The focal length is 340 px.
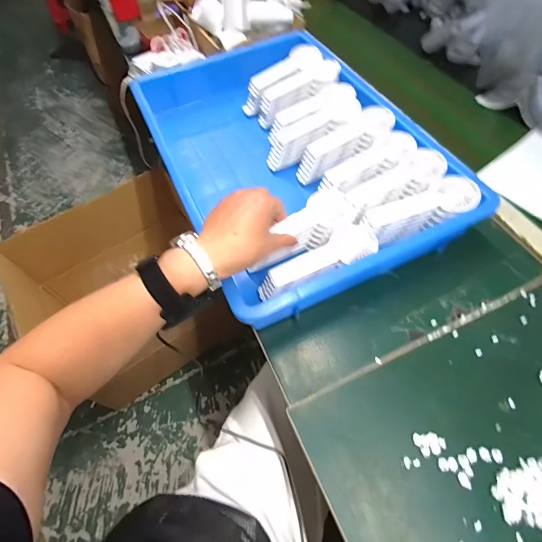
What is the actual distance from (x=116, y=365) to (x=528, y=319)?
488 millimetres

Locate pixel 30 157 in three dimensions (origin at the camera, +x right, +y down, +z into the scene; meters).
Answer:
(-1.364, -0.642, 1.925)

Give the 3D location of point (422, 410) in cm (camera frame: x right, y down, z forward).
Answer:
(16.9, 15.5, 37.9)

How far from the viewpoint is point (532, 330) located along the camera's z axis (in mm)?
423

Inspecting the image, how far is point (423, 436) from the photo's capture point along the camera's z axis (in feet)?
1.191

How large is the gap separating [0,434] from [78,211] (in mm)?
1060

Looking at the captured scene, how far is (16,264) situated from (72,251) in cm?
15.9

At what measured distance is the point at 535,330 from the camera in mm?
423

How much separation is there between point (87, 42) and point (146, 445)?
6.057 ft

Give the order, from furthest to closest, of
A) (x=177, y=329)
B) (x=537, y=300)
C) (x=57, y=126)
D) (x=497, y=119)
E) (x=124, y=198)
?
(x=57, y=126) > (x=124, y=198) > (x=177, y=329) > (x=497, y=119) > (x=537, y=300)

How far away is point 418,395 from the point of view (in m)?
0.388

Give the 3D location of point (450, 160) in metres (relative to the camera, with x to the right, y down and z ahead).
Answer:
(0.252, -0.156, 0.478)

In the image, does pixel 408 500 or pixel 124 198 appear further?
pixel 124 198

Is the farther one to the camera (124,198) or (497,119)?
(124,198)

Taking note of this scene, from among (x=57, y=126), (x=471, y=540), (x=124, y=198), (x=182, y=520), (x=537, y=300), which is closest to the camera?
(x=471, y=540)

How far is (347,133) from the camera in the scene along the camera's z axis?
0.537m

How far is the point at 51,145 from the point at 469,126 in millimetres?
2268

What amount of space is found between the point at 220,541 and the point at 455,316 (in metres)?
0.374

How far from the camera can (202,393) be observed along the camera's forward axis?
1133 millimetres

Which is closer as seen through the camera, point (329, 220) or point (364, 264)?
point (364, 264)

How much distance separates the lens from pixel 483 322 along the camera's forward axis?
1.419 ft

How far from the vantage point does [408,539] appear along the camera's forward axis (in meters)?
0.319

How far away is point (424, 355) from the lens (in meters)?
0.414
